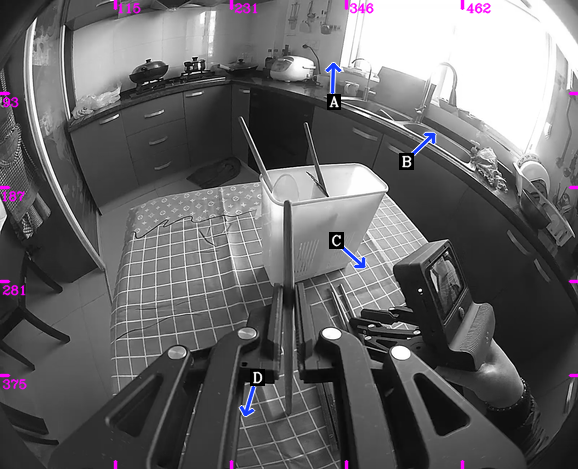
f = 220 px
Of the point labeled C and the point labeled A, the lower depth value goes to the point labeled C.
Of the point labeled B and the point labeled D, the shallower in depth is the point labeled D.
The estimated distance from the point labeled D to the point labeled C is 283 mm.
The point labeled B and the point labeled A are 920 mm apart.
